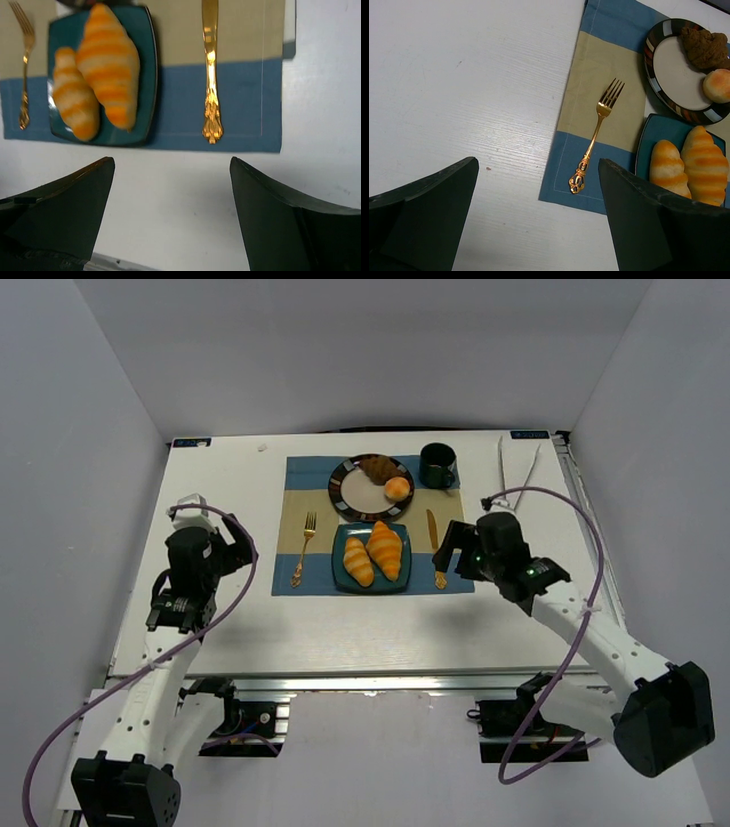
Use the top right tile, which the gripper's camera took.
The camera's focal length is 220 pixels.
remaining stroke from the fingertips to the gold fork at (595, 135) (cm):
15.4
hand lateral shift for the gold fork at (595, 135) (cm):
8.6 right
